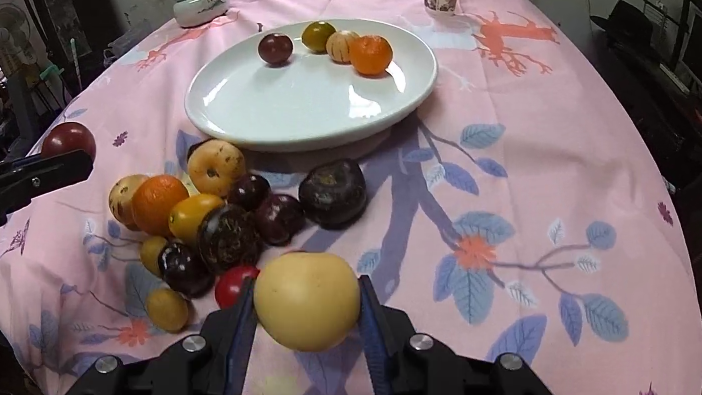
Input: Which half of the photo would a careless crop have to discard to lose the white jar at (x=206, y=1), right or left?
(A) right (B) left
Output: B
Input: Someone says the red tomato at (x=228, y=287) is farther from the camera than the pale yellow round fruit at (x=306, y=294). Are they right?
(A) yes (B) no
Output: A
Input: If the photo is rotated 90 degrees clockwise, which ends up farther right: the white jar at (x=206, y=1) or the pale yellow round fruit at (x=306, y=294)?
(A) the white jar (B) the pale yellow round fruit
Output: A
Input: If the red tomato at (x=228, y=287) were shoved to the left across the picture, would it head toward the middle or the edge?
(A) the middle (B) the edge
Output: B
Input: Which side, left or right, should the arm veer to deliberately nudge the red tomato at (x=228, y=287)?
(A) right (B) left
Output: B
